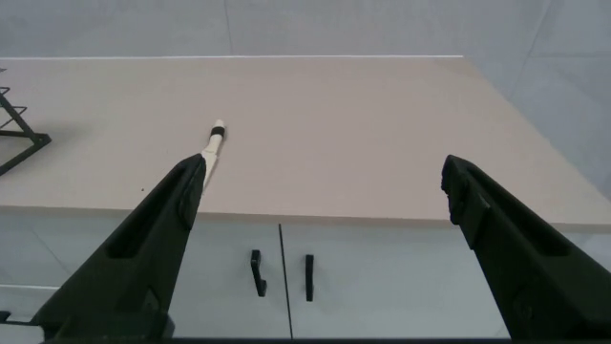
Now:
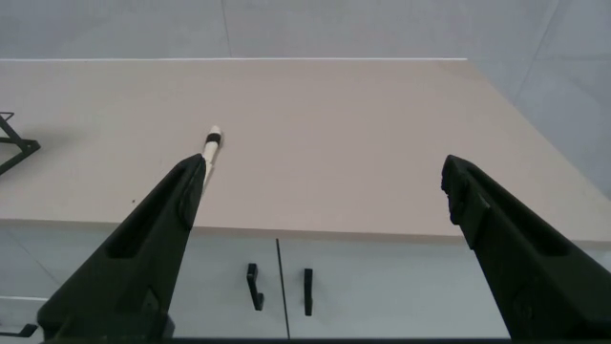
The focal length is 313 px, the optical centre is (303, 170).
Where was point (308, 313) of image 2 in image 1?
[310, 299]
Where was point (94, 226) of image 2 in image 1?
[106, 213]
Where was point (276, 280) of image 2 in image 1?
[278, 266]
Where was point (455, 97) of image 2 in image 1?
[451, 92]
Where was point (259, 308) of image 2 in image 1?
[262, 294]
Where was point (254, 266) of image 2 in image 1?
[257, 252]
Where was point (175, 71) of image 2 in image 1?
[178, 68]
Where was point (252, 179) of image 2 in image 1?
[255, 168]
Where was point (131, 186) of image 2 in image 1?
[139, 176]
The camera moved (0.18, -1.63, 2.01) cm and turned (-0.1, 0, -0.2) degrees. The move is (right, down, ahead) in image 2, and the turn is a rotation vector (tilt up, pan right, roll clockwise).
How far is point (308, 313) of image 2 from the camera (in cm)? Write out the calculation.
Same point in image 1: (310, 299)
Lens distortion: small
With the camera's turn undone = (310, 299) rotated by (0.1, 0, 0.2) degrees = (310, 298)
Parallax in y = 298 - 313 = -15 px
Pixels from centre = 298 - 170 = 128 px
Depth = (focal length × move down - pixels from centre × move ahead) / parallax = (313 × (-1.63) - 128 × 2.01) / (-15) = (-510.19 - 257.28) / (-15) = -767.47 / (-15) = 51.2 cm
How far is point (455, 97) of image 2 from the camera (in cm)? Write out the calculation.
Same point in image 1: (451, 92)
Lens distortion: small
With the camera's turn undone = (451, 92) rotated by (0.1, 0, 0.2) degrees = (451, 92)
Parallax in y = 92 - 97 = -5 px, too small to triangulate
Estimated depth ≈ 59.3 cm
